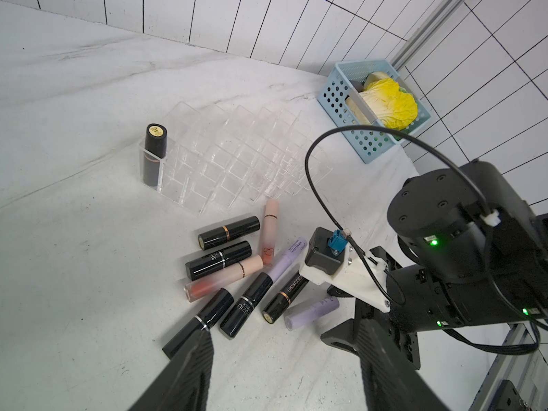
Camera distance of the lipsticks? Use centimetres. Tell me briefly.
Approximately 26.2 centimeters.
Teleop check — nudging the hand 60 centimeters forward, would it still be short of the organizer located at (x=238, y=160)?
no
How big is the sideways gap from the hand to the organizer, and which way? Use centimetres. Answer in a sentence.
That's 5.2 centimeters left.
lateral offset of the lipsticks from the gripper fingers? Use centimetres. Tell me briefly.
Looks like 6.0 centimeters left.
